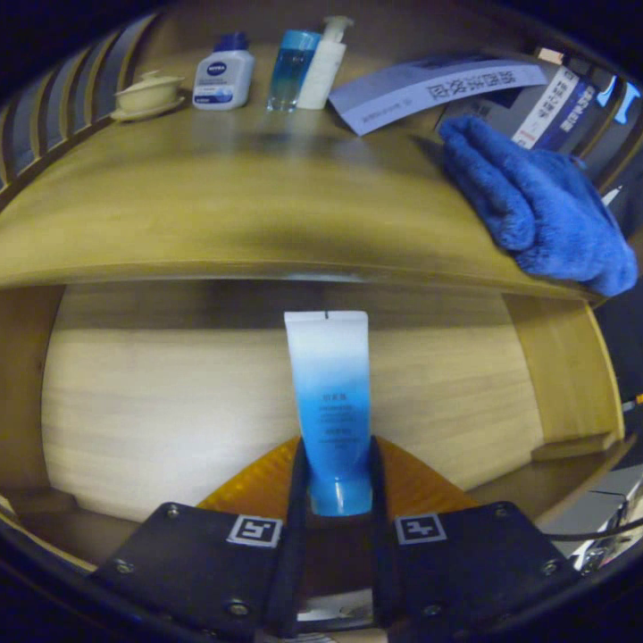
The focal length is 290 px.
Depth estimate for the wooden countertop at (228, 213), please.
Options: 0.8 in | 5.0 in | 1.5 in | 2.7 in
5.0 in

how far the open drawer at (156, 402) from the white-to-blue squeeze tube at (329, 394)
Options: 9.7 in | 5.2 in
5.2 in

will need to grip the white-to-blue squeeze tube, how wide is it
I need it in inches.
1.3 in

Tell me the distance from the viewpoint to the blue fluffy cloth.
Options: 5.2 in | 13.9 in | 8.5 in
5.2 in

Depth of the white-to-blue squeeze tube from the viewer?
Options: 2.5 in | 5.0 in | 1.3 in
5.0 in

